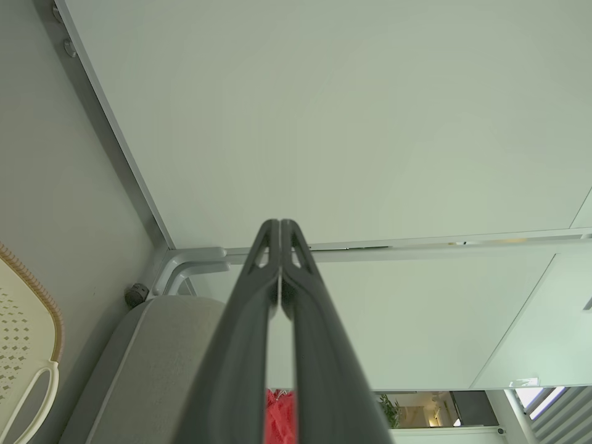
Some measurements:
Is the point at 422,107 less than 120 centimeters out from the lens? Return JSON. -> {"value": true}
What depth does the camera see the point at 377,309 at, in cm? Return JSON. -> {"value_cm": 112.2}
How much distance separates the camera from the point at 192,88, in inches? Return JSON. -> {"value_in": 24.2}
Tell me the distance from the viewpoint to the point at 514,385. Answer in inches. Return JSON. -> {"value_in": 57.7}
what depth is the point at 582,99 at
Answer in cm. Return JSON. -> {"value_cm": 63.4}
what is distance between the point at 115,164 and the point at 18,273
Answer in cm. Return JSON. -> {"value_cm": 49.1}
